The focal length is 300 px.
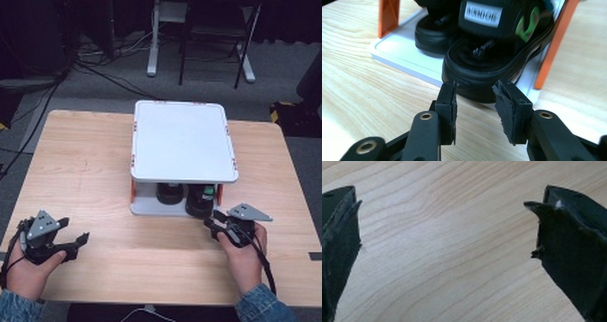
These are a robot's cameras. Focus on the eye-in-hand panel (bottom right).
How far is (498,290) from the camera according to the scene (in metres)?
0.166

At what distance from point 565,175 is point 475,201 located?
0.243ft

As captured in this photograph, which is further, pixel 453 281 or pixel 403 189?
pixel 403 189

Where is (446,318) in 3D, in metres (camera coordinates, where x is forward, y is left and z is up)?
(0.153, 0.009, -0.038)

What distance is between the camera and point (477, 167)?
0.690 ft

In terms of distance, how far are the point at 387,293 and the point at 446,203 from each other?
0.068 m

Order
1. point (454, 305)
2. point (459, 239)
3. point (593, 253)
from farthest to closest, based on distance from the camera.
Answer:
point (459, 239), point (454, 305), point (593, 253)

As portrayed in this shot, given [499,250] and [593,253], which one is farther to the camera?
[499,250]

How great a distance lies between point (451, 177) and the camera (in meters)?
0.201

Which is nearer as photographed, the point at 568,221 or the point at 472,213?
the point at 568,221

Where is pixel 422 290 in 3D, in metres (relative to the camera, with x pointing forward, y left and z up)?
(0.157, 0.022, -0.025)

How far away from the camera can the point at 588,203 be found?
0.095m

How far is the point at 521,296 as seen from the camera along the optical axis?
167mm

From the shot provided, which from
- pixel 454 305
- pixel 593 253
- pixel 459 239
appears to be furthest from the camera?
pixel 459 239

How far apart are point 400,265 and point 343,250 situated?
0.074 meters

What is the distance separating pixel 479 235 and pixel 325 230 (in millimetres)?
116

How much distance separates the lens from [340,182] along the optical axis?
0.597 ft

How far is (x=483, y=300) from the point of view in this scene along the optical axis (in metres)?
0.162

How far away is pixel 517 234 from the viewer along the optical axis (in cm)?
18.8

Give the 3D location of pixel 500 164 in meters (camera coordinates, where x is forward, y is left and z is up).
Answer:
(0.216, -0.025, 0.055)

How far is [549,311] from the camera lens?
166 mm

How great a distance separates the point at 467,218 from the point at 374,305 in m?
0.076

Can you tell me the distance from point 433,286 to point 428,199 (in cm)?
5.8
